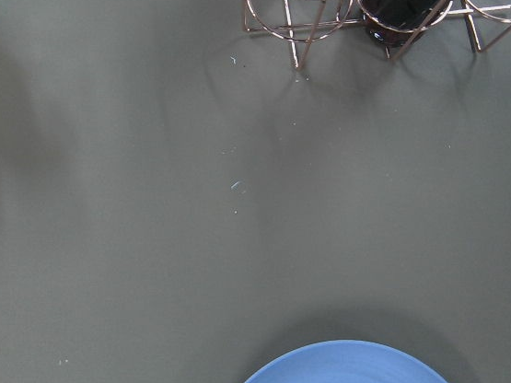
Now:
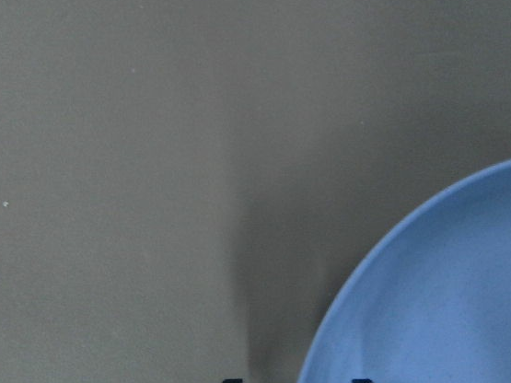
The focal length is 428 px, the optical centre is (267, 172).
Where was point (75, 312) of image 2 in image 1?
out of view
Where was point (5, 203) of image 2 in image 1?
[68, 360]
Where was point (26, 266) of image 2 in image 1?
out of view
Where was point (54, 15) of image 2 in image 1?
[96, 265]
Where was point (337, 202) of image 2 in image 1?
[232, 359]
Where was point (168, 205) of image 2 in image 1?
[146, 361]
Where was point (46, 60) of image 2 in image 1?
[91, 287]
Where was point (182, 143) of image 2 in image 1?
[154, 328]
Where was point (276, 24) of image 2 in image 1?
[204, 266]
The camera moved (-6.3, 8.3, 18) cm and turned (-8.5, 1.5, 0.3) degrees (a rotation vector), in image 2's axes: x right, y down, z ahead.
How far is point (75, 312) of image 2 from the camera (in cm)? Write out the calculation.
In image 1: out of view, so can't triangulate
Depth by eye ≈ 15.7 cm
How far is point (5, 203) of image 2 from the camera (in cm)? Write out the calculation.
In image 1: (68, 360)
Lens distortion: small
Without the rotation = (68, 360) rotated by (8.5, -1.5, -0.3) degrees = (66, 291)
Parallax in y = 291 - 203 = 88 px
Pixels from centre = 291 - 172 = 119 px
Depth = (focal length * move down - pixels from centre * move ahead) / parallax = (428 * 8.3 - 119 * 18) / 88 = (3552.4 - 2142) / 88 = 1410.4 / 88 = 16.0 cm
